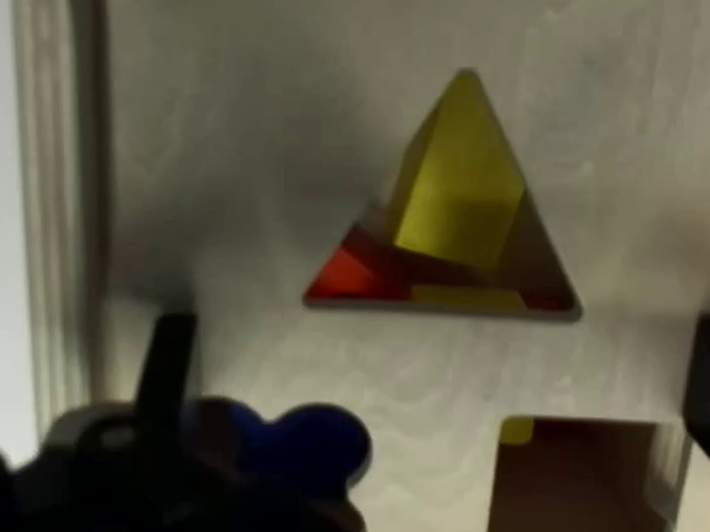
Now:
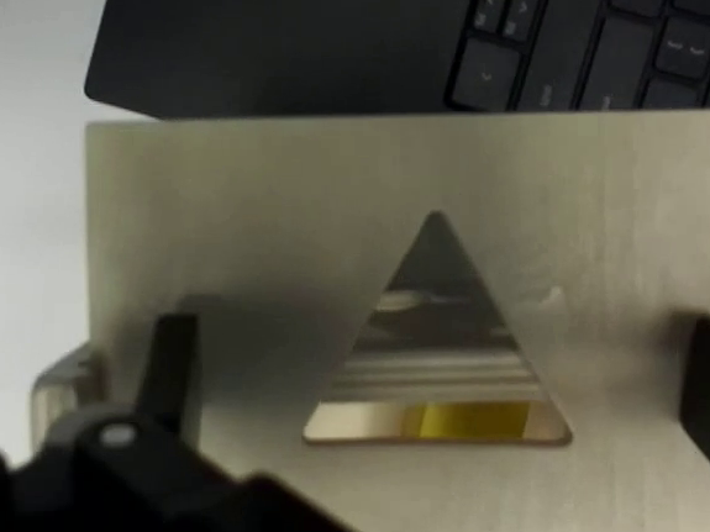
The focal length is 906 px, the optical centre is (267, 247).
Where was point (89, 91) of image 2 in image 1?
out of view
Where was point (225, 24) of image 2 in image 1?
out of view
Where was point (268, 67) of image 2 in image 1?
out of view
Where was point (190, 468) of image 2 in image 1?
on the gripper
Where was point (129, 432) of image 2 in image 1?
on the gripper
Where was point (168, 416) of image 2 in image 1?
on the gripper
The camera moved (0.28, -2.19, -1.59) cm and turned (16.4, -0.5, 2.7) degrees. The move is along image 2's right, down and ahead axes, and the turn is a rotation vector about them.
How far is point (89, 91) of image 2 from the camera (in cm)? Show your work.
Match in image 1: out of view, so can't triangulate
Depth by eye: about 28.8 cm
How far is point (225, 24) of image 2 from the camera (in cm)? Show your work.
Match in image 1: out of view, so can't triangulate
Depth by eye: about 28.3 cm
